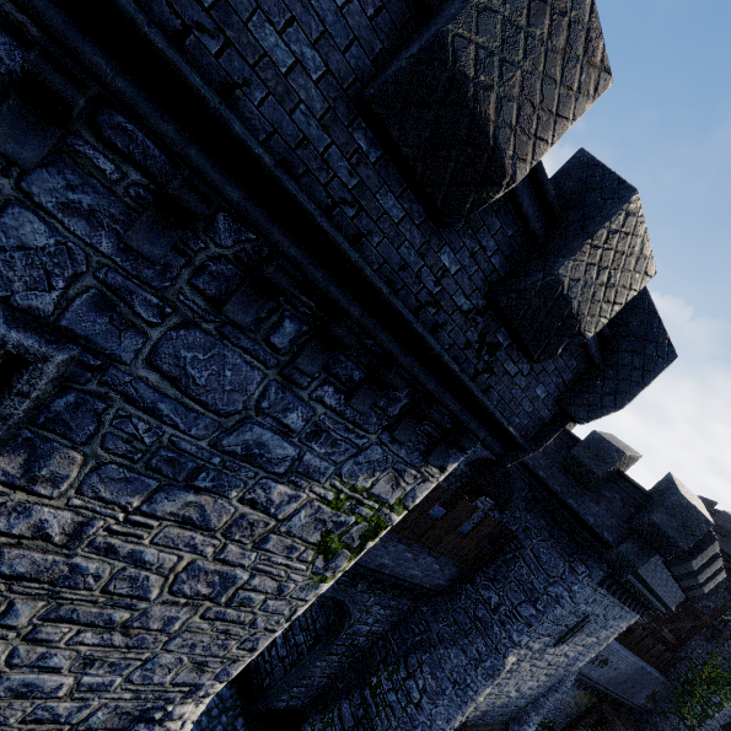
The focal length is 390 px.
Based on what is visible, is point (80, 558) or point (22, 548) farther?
point (80, 558)

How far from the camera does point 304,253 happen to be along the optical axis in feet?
12.2

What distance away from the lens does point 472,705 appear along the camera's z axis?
555 inches

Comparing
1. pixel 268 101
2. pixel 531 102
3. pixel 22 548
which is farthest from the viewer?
pixel 22 548

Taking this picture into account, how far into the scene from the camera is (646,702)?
92.9 ft

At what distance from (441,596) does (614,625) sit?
8967 mm

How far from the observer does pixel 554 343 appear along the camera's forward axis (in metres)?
5.02

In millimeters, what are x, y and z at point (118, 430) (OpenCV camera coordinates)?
(-2674, 708, 4256)

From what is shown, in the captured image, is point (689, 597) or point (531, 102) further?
point (689, 597)

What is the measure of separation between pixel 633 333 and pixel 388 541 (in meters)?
9.35

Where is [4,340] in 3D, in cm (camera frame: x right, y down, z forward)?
(-303, -20, 331)

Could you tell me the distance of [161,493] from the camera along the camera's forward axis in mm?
4862

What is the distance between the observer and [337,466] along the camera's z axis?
5.83m

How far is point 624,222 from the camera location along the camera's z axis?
4271mm

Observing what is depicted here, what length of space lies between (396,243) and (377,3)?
1.79 metres

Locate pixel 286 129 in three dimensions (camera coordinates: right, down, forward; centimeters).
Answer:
(-61, -184, 309)

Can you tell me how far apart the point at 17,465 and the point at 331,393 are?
3.36 meters

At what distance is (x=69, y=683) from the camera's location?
5.87 meters

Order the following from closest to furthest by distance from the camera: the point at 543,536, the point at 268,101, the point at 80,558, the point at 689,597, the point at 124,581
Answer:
1. the point at 268,101
2. the point at 80,558
3. the point at 124,581
4. the point at 543,536
5. the point at 689,597

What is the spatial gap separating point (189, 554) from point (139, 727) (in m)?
4.41

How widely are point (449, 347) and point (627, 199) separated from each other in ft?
7.89

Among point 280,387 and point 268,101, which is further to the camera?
point 280,387

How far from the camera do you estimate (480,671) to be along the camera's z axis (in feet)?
45.3
